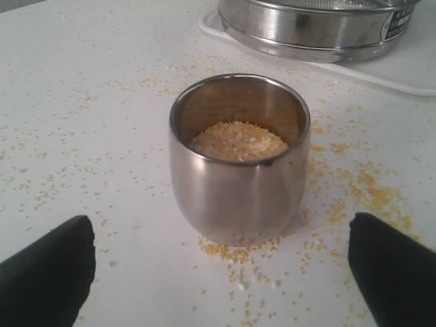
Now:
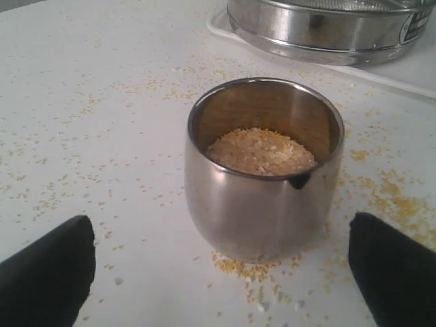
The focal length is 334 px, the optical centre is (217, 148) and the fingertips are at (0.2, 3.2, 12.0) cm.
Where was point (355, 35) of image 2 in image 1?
[340, 33]
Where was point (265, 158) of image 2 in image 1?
[244, 149]
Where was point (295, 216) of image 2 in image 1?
[269, 200]
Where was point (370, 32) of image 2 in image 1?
[354, 30]
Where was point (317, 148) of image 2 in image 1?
[292, 140]
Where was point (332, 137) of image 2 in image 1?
[300, 127]
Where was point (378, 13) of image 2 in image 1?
[361, 12]
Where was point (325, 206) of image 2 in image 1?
[298, 192]
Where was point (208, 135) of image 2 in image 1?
[190, 128]
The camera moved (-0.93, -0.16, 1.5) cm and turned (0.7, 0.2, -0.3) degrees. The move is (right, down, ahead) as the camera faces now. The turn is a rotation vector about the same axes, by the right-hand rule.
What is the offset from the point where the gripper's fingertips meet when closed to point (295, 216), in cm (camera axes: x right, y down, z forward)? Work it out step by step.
Match in image 1: (269, 200)
Lens distortion: small
Without the rotation = (269, 200) rotated by (-0.7, -0.2, 0.3) degrees = (268, 204)
Disparity in x = 268 - 295 = -27 px
Pixels from centre = 268 - 217 = 51 px
Depth = (focal length * move right - pixels from centre * move ahead) / disparity = (334 * (-0.93) - 51 * 1.5) / (-27) = (-310.62 - 76.5) / (-27) = -387.12 / (-27) = 14.3 cm
Right of the camera = (x - centre x) * depth / focal length = (295 - 217) * 14.3 / 334 = 3.3 cm
Down from the camera = (y - centre y) * depth / focal length = (216 - 148) * 14.3 / 334 = 2.9 cm
From the fingertips = (right, down, depth) - fingertips = (3.3, 2.9, 14.3) - (0.2, 3.2, 12.0) = (3.1, -0.3, 2.3) cm
Would the fingertips close on that exact spot? no
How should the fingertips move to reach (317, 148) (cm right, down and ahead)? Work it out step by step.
Match in image 1: (292, 140)
Lens distortion: small
Without the rotation = (292, 140) rotated by (-0.7, -0.2, 0.3) degrees = (291, 144)
Disparity in x = 291 - 317 = -26 px
Pixels from centre = 291 - 217 = 74 px
Depth = (focal length * move right - pixels from centre * move ahead) / disparity = (334 * (-0.93) - 74 * 1.5) / (-26) = (-310.62 - 111) / (-26) = -421.62 / (-26) = 16.2 cm
Right of the camera = (x - centre x) * depth / focal length = (317 - 217) * 16.2 / 334 = 4.9 cm
Down from the camera = (y - centre y) * depth / focal length = (148 - 148) * 16.2 / 334 = 0.0 cm
From the fingertips = (right, down, depth) - fingertips = (4.9, 0.0, 16.2) - (0.2, 3.2, 12.0) = (4.7, -3.2, 4.2) cm
Would the fingertips close on that exact spot? no
